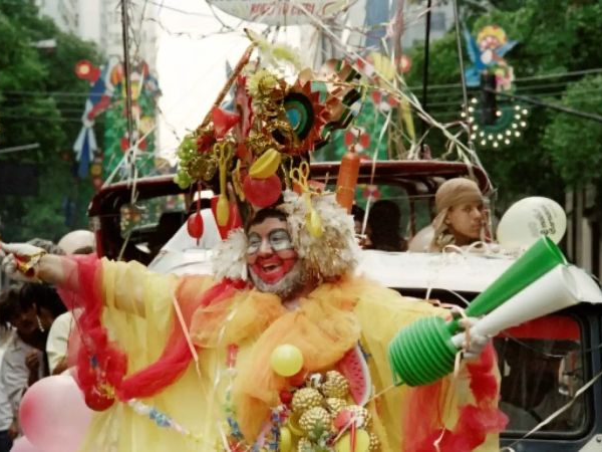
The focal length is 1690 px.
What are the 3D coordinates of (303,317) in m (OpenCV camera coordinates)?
(0.01, 0.33, 6.10)

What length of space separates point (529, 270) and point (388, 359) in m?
0.99

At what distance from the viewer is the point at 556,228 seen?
8.01 meters

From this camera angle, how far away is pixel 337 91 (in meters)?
6.50

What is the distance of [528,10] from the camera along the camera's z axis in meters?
38.4

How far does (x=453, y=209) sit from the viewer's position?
815 cm

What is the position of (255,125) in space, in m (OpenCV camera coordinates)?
(-0.17, -0.38, 6.31)

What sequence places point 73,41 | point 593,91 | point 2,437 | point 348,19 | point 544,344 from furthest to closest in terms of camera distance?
1. point 73,41
2. point 593,91
3. point 2,437
4. point 348,19
5. point 544,344

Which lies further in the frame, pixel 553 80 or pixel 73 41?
pixel 73 41

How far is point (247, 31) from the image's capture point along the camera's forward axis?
6.53 m

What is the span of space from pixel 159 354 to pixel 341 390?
855 millimetres

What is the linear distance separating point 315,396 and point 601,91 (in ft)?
109

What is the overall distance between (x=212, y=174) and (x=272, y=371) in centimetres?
100

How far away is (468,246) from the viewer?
768 cm

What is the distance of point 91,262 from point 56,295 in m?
2.94

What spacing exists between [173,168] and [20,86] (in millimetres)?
33358

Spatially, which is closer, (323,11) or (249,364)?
(249,364)

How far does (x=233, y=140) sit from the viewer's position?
648 cm

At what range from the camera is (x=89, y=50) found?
59.3m

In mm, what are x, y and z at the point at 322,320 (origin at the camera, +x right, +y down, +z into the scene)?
(77, 341, 6066)

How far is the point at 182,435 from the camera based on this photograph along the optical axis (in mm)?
6324

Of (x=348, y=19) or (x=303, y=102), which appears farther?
(x=348, y=19)

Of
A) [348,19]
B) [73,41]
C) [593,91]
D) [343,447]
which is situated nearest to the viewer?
[343,447]
